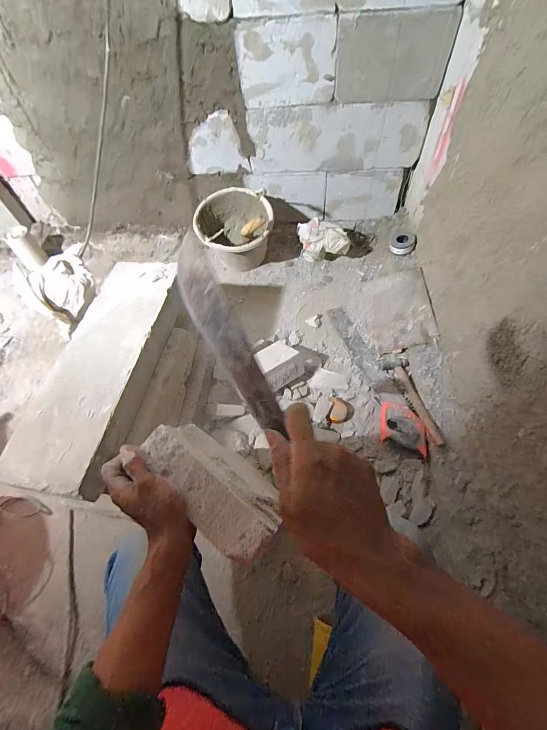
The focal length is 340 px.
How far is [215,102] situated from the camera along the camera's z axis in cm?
106.9

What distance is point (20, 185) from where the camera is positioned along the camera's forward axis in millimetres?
1282

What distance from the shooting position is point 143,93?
3.481 ft

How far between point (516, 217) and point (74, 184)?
1.443 meters

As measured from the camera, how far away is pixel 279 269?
1326 mm

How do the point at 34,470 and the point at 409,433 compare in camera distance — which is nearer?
the point at 34,470

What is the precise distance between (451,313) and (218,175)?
938mm

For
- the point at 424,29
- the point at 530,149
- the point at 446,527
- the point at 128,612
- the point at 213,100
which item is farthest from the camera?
the point at 213,100

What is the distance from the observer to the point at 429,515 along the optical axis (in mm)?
817

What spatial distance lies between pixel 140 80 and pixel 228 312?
2.427ft

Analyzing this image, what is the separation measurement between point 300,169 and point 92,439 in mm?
1112

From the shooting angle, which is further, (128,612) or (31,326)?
(31,326)

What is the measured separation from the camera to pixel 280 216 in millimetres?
1343

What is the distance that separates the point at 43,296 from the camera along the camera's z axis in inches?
38.00

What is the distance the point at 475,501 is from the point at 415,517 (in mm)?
141

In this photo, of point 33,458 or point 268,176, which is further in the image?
point 268,176

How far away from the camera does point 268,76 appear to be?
3.289 feet

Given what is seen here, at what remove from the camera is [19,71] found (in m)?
1.015

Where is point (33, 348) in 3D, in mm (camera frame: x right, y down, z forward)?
(-843, -59, 1191)

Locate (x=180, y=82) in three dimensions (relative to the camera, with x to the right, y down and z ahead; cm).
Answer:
(-28.4, -85.9, 103.0)

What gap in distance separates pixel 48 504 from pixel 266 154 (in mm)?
1271

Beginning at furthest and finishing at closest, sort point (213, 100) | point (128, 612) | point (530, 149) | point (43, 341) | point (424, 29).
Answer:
point (43, 341)
point (213, 100)
point (424, 29)
point (530, 149)
point (128, 612)

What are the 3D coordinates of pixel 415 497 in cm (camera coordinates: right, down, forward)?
(35.3, 32.9, 84.6)
